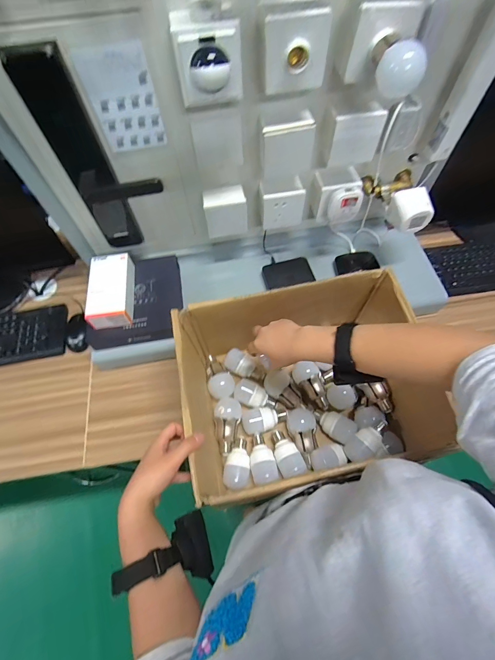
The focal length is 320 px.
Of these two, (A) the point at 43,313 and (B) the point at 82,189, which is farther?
(A) the point at 43,313

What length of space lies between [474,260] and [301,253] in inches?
18.79

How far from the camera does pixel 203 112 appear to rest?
1.743ft

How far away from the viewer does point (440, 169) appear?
72.3cm

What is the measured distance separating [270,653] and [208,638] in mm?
50

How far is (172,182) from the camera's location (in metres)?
0.66

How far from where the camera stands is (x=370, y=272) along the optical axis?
57.4 centimetres

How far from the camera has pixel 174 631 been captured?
332mm

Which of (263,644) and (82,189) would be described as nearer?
(263,644)

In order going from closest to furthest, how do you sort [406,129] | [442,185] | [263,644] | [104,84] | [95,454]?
[263,644]
[104,84]
[406,129]
[95,454]
[442,185]

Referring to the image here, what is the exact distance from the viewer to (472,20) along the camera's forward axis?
1.614 feet

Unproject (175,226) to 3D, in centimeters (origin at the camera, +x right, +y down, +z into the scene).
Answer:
(-17.2, -24.8, 76.5)

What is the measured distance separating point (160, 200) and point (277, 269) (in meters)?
0.31

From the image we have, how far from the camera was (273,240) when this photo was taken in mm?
813

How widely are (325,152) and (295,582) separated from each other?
659 millimetres

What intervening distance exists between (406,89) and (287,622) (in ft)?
1.89

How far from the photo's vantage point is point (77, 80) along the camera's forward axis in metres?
0.48

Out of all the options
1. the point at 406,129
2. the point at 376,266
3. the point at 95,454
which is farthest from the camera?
the point at 376,266

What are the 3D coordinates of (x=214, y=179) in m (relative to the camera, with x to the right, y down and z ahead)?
(-0.067, -0.306, 0.649)

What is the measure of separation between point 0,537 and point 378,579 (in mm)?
1825

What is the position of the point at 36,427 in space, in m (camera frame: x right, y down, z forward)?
(-0.506, 0.234, 0.766)

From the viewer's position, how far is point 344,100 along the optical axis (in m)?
0.57

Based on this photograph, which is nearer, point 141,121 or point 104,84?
point 104,84
